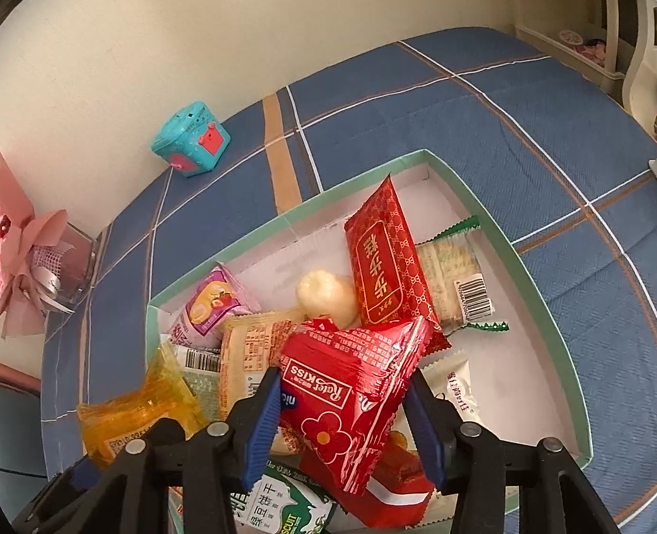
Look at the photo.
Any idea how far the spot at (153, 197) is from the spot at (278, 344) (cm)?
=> 40.8 centimeters
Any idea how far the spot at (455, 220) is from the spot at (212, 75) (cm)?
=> 41.5 centimeters
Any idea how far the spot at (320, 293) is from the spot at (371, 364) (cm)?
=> 7.5 centimeters
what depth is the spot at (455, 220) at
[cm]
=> 19.3 centimeters
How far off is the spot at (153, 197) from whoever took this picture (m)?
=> 0.422 meters
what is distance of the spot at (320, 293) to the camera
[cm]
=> 16.7 centimeters
